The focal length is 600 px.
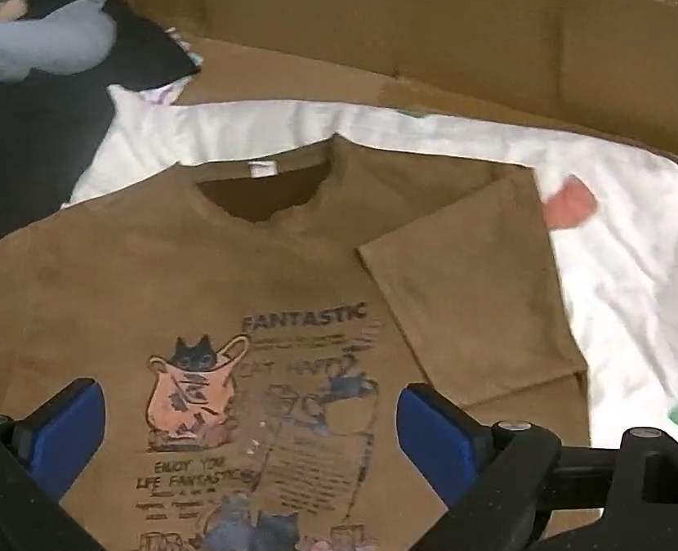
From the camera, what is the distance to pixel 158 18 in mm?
828

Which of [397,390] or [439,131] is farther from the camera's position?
[439,131]

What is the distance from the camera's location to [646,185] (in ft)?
1.91

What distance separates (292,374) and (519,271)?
23.5cm

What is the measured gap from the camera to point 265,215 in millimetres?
637

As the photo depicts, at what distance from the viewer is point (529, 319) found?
530 millimetres

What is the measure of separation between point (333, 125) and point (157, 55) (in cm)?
28.6

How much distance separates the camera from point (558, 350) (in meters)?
0.51

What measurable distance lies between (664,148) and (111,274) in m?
0.63

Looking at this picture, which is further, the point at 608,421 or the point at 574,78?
the point at 574,78

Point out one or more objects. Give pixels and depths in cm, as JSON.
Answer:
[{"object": "white bedsheet", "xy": [661, 249], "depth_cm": 54.6}, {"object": "brown T-shirt", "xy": [203, 282], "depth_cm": 59.3}]

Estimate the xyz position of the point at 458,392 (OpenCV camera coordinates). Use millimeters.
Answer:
(105, 101, 507)

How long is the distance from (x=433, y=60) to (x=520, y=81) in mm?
113

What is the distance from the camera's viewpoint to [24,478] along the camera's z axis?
67 millimetres

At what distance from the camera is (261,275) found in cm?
59.3

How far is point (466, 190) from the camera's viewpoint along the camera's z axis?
614 millimetres

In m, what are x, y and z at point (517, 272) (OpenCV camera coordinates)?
(0.171, -0.001, 0.557)

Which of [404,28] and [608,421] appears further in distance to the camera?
[404,28]
